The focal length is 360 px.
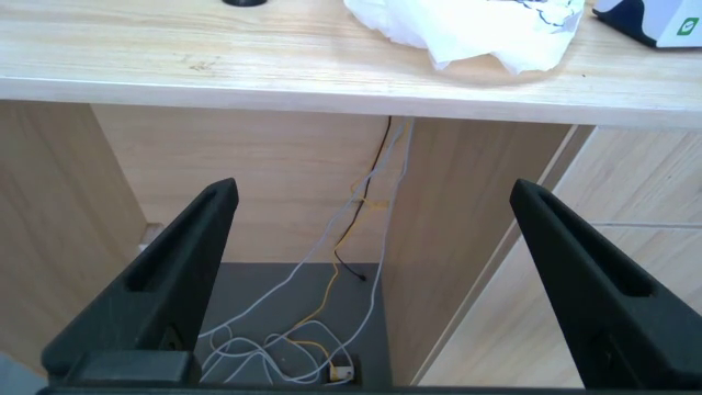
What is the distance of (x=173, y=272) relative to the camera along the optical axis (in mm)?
87

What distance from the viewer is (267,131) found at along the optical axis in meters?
0.879

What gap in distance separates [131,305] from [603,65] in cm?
42.7

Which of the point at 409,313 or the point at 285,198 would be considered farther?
the point at 285,198

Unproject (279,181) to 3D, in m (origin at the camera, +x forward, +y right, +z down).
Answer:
(0.997, -0.195, -0.062)

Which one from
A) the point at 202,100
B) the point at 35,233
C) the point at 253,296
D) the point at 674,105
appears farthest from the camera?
the point at 253,296

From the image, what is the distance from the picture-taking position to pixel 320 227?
1143mm

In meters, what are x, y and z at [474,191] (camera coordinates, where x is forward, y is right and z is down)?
(0.542, 0.185, -0.019)

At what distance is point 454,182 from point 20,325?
81.0 cm

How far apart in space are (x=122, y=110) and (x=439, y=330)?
0.834 meters

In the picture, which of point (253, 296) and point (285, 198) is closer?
point (285, 198)

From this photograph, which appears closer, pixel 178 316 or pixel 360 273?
pixel 178 316

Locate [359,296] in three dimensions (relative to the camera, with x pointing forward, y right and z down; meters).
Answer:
(1.198, 0.030, 0.305)

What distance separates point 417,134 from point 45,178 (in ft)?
2.474

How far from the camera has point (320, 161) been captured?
952 millimetres

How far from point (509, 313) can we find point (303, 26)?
1.607 ft

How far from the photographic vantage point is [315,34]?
35.1 centimetres

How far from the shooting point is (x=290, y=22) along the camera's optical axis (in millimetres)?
371

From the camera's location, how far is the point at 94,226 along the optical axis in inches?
33.00

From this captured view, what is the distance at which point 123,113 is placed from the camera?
835mm

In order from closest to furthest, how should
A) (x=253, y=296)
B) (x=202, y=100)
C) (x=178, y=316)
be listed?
(x=178, y=316) → (x=202, y=100) → (x=253, y=296)

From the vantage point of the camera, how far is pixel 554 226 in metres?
0.108

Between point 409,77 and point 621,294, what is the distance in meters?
0.247
